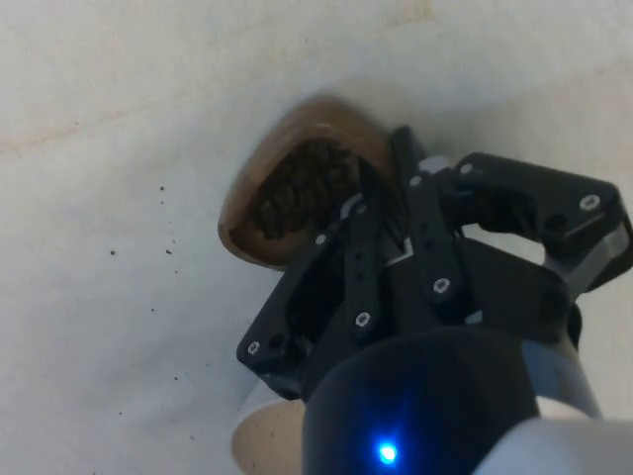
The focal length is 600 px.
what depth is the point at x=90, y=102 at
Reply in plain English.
Measured from the camera, the point at x=90, y=102 is 26.3cm away.
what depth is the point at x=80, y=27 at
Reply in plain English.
Measured from the camera, the point at x=80, y=27 is 24.1cm away.
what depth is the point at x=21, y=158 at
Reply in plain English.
Measured from the camera, the point at x=21, y=158 is 28.9cm away.
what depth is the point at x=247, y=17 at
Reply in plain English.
Measured from the camera, the point at x=247, y=17 is 23.0cm away.
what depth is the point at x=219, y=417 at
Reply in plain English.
Measured from the camera, the point at x=219, y=417 is 41.8cm away.
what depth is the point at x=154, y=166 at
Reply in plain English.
Measured from the camera, the point at x=154, y=166 is 28.2cm away.
